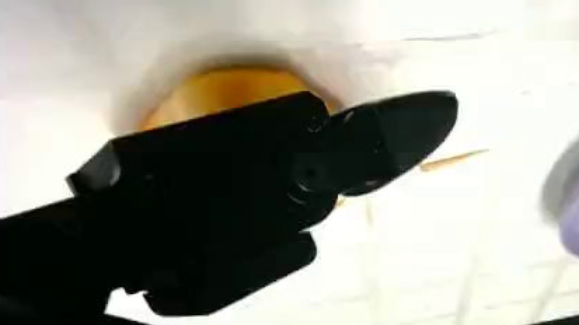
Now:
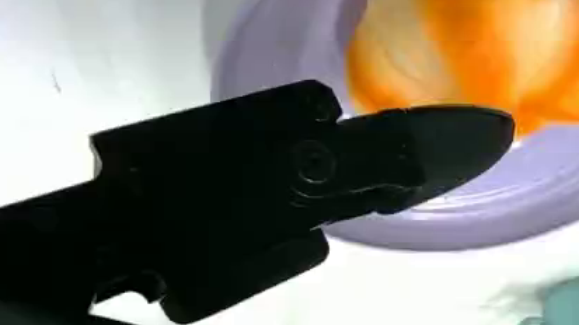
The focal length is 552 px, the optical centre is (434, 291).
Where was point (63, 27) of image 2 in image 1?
[480, 193]
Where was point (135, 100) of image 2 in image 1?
[499, 213]
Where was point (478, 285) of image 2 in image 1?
out of view
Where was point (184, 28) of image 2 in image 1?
[540, 176]
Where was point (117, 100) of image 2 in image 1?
[489, 216]
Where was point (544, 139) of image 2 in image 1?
out of view
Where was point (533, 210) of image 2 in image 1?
out of view
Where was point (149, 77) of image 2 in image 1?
[512, 202]
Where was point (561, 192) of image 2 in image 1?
out of view
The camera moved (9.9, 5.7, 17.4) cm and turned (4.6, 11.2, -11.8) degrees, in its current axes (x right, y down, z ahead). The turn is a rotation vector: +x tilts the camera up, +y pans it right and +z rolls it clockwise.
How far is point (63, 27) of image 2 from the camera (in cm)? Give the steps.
In image 1: (480, 193)
Lens distortion: too large to triangulate
Estimated depth ≈ 19.0 cm
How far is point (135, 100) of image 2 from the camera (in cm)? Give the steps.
In image 1: (499, 213)
Lens distortion: small
Without the rotation = (499, 213) rotated by (-4.6, -11.2, 11.8) degrees = (401, 262)
Disparity in x = 401 − 135 = 266 px
Pixels from centre = 401 − 434 = -33 px
Depth = (focal length × move right − pixels from centre × move ahead) ÷ disparity = (552 × 9.9 − (-33) × 17.4) ÷ 266 = (5464.8 − (-574.2)) ÷ 266 = 6039 ÷ 266 = 22.7 cm
